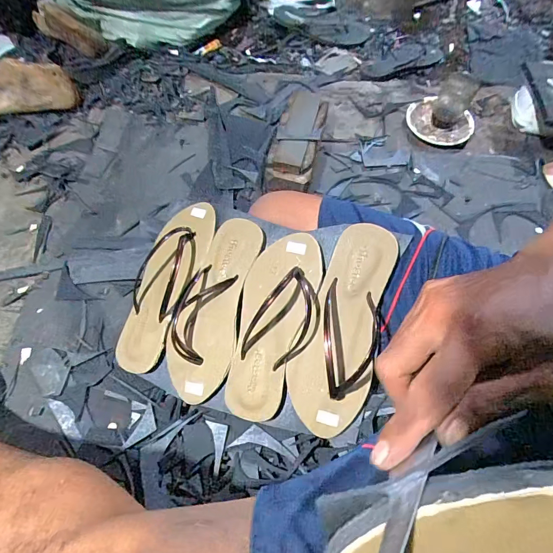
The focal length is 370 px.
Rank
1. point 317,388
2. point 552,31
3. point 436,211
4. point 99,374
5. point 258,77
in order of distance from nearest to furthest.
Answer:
point 317,388
point 99,374
point 436,211
point 258,77
point 552,31

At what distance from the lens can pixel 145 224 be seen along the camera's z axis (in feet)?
2.086

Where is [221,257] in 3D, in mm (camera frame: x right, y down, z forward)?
(-74, -25, 495)

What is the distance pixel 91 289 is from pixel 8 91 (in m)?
0.446

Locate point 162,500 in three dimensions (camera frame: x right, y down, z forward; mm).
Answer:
(-137, 271, 446)

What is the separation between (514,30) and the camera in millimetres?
1062

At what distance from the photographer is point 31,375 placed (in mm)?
508

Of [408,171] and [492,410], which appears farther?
[408,171]

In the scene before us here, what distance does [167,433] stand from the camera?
18.68 inches

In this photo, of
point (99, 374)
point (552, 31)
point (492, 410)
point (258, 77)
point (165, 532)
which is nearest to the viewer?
point (492, 410)

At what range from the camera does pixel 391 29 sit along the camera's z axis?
98.3 cm

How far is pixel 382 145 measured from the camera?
0.746 metres

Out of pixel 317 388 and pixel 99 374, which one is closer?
pixel 317 388

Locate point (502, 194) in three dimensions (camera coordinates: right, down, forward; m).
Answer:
(0.414, -0.149, 0.676)

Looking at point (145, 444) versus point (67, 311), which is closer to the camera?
point (145, 444)

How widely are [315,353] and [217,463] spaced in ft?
0.600

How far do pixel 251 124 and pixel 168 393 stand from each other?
0.539 metres

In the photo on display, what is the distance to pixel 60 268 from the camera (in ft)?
1.933

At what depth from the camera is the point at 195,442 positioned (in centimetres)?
46.8

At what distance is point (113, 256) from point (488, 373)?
0.567m

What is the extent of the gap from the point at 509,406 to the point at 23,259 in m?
0.680

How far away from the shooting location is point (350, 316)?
0.440 meters

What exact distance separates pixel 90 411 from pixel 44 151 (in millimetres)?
507
